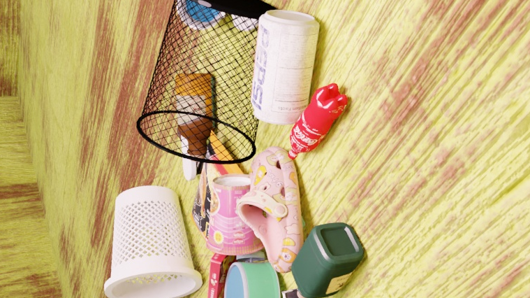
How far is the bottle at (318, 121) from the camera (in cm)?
83.8
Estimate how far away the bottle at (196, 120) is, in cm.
115.7
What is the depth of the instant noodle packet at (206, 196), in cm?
114.6
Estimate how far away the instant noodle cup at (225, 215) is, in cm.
101.4
